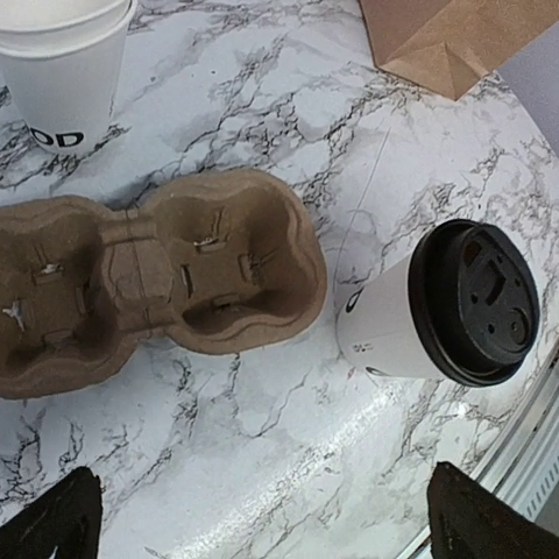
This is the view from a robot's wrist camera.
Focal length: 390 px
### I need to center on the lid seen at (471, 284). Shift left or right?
right

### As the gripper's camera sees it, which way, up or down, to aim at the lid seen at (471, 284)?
up

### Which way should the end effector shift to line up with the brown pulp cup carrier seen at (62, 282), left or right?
left

